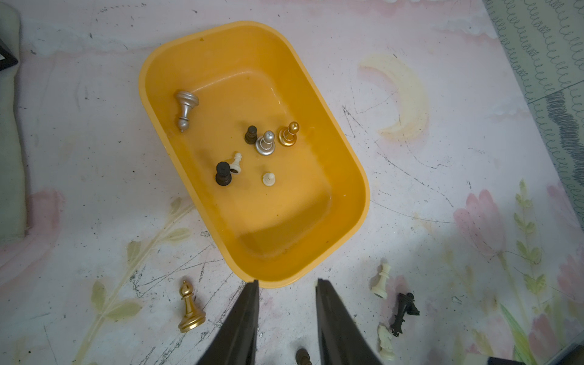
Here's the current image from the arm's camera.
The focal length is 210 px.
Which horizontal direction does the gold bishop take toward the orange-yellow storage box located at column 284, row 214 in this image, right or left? Right.
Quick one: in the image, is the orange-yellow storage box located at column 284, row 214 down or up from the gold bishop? Up.
